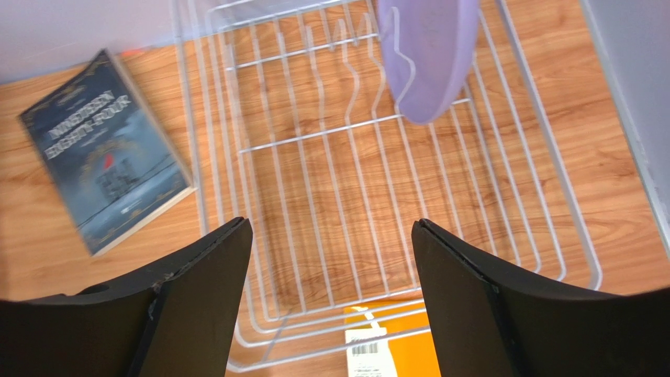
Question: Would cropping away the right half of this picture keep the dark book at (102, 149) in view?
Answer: yes

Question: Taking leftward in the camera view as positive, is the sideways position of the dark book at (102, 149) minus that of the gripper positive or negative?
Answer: positive

